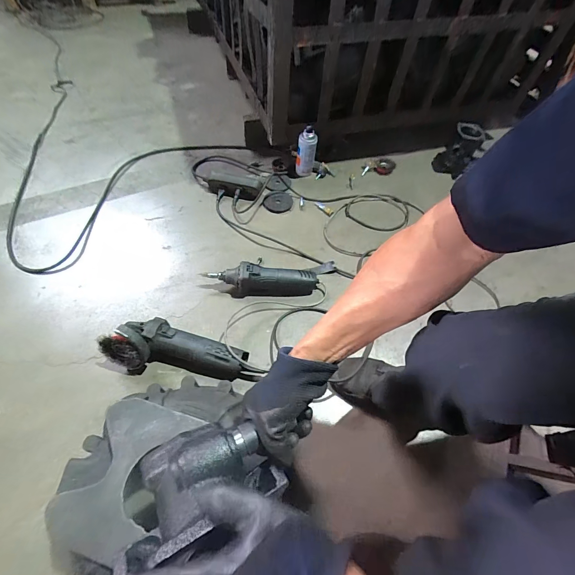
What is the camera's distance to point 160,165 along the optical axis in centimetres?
109.1

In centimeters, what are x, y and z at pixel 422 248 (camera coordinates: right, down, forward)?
(13.1, -3.8, 30.7)

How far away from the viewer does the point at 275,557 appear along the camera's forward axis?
247 millimetres

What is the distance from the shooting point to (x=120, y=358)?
0.648m

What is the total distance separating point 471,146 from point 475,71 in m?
0.226

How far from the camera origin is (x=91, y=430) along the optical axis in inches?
23.64

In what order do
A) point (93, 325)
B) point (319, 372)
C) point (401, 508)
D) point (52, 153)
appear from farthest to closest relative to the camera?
point (52, 153)
point (93, 325)
point (401, 508)
point (319, 372)

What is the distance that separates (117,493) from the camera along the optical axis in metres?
0.404

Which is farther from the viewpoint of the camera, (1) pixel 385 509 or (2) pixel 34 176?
(2) pixel 34 176

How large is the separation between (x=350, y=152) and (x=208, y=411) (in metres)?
1.050

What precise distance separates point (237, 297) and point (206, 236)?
22.5 centimetres

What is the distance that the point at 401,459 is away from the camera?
0.603 metres

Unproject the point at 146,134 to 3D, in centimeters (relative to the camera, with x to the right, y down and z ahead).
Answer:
(-51.7, -56.3, 115.9)

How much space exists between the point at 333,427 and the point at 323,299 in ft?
0.999

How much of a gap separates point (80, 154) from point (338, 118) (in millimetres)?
903

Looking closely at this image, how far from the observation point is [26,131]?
117.3 cm

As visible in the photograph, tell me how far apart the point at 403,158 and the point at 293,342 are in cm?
86.3

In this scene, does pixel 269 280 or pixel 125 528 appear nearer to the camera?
pixel 125 528

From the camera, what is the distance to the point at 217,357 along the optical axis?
65.7 cm

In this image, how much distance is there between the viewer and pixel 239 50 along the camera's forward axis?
4.241 feet

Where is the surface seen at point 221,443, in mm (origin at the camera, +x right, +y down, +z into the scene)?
(-72, 169, 343)

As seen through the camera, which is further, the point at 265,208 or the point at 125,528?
the point at 265,208

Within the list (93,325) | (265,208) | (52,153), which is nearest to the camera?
(93,325)
